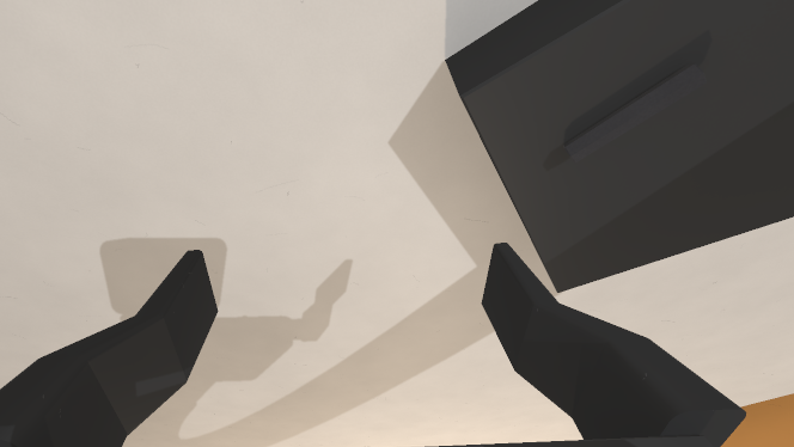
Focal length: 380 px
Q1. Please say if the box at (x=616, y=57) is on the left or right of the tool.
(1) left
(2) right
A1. (2)

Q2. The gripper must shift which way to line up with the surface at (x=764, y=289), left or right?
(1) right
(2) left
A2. (1)

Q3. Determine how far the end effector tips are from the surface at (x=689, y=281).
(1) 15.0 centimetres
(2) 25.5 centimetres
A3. (2)

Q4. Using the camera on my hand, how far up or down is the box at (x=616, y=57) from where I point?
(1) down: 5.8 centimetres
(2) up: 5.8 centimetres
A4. (2)

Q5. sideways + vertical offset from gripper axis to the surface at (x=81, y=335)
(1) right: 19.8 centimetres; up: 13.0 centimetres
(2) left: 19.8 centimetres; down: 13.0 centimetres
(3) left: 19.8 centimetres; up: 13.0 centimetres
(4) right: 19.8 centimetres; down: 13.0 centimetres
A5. (2)

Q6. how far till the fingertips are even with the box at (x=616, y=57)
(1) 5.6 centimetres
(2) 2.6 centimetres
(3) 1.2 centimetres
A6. (2)

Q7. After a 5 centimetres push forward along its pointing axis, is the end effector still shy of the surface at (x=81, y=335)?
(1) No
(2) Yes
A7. (2)

